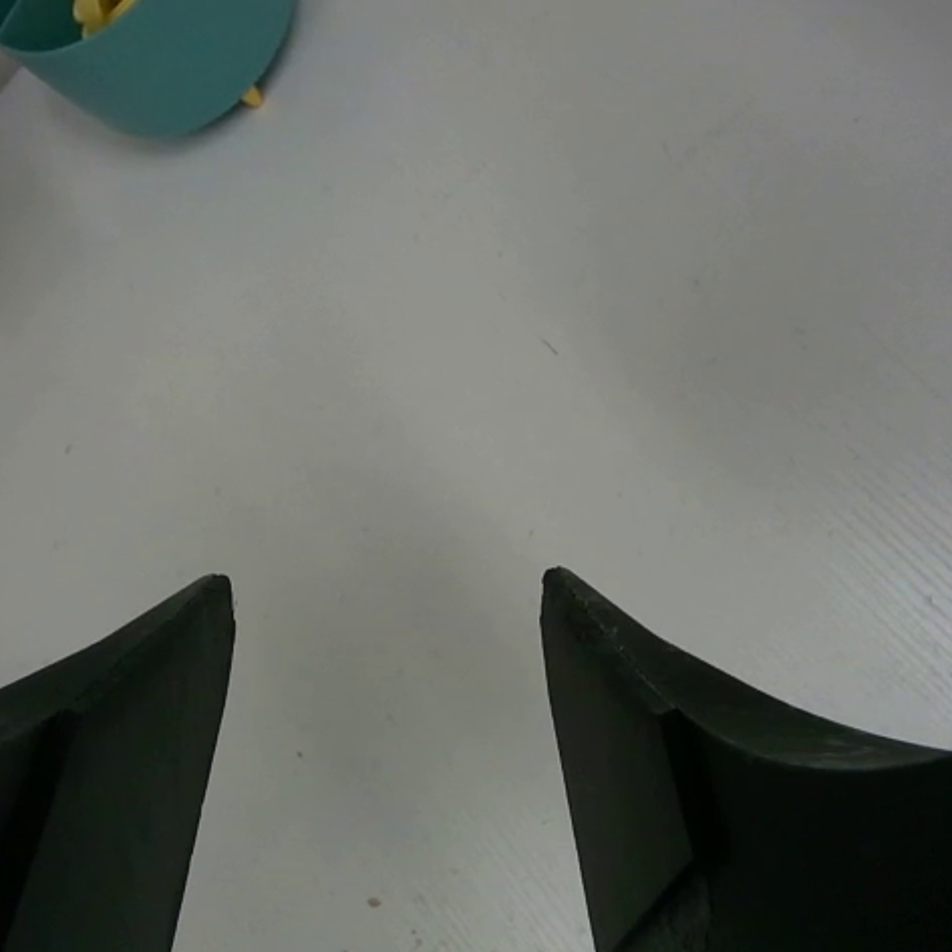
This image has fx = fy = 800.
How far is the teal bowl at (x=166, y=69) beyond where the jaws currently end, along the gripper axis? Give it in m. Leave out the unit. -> 0.324
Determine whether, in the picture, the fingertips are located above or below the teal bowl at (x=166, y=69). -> below
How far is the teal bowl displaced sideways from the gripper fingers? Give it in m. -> left by 0.115
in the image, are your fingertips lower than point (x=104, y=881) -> no
